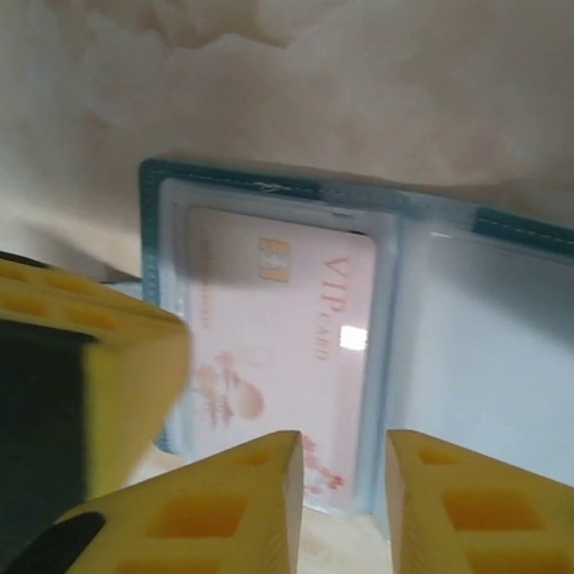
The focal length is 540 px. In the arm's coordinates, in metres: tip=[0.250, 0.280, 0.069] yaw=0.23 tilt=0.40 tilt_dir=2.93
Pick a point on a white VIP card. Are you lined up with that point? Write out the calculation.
White VIP card: pixel (279, 314)
Spot straight below the gripper: (416, 331)
Error right in the picture ≈ -0.037 m
Error up in the picture ≈ 0.003 m
Picture right, in the arm's axes = (cos(yaw), sin(yaw)) = (cos(0.23), sin(0.23)) = (0.974, 0.228)
Picture up, in the arm's axes = (-sin(yaw), cos(yaw)) = (-0.228, 0.974)
Move = error right × picture right + error up × picture up = -0.037 × (0.974, 0.228) + 0.003 × (-0.228, 0.974) = (-0.037, -0.006) m
Target = tip + move = (0.250, 0.280) + (-0.037, -0.006) = (0.213, 0.274) m
Distance to move = √((-0.037)² + (-0.006)²) = 0.037 m
Lined up (within 0.02 m)? 0.037 ≥ 0.02, so no
